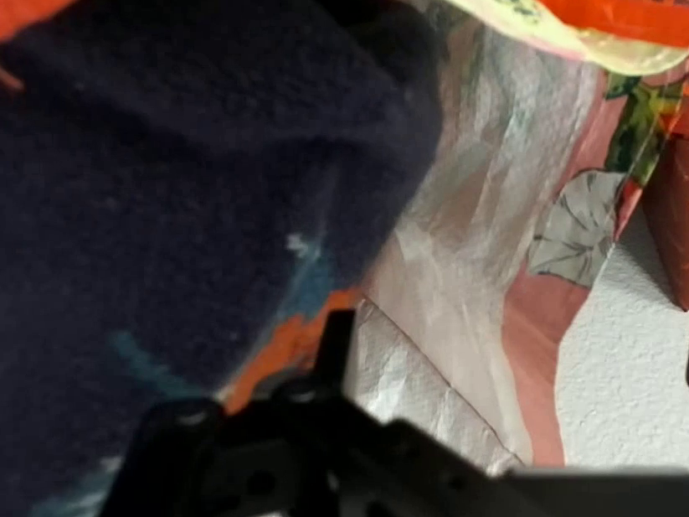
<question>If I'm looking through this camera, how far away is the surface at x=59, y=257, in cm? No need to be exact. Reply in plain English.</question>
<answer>The distance from the camera to the surface at x=59, y=257 is 16 cm.</answer>
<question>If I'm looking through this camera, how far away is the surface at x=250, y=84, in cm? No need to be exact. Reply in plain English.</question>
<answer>The distance from the camera to the surface at x=250, y=84 is 14 cm.</answer>
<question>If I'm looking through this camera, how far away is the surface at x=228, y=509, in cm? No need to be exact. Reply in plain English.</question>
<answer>The distance from the camera to the surface at x=228, y=509 is 11 cm.</answer>
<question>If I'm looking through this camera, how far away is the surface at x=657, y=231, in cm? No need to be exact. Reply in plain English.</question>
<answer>The distance from the camera to the surface at x=657, y=231 is 53 cm.</answer>
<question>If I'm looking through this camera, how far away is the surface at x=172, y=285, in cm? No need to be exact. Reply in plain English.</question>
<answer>The distance from the camera to the surface at x=172, y=285 is 17 cm.</answer>
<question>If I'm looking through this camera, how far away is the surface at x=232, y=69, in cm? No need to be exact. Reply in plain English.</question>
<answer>The distance from the camera to the surface at x=232, y=69 is 14 cm.</answer>
